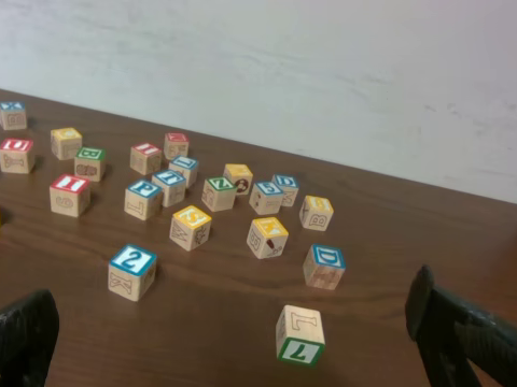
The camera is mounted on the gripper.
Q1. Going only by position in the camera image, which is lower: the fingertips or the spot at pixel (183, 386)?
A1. the spot at pixel (183, 386)

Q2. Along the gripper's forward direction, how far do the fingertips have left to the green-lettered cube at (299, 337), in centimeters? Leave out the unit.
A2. 12.1

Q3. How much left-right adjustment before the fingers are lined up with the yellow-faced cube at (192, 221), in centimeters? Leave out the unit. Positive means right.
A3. -3.7

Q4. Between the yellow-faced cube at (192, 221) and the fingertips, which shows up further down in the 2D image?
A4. the fingertips

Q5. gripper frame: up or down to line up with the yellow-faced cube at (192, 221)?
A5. down

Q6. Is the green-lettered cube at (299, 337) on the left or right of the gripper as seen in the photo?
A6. right

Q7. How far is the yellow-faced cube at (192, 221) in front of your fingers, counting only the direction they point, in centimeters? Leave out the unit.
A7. 23.3

